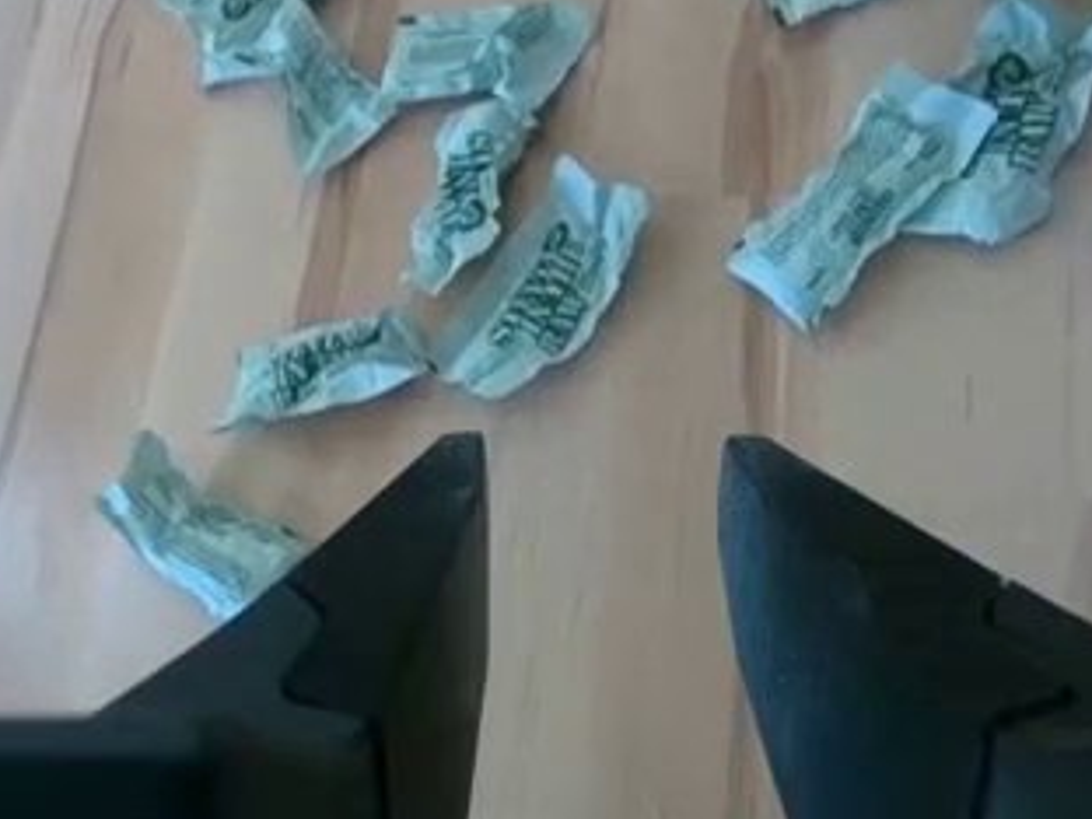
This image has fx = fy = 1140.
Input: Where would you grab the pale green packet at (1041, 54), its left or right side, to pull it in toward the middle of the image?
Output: left
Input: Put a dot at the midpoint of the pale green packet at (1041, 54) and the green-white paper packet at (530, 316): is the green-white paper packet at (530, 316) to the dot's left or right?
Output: left
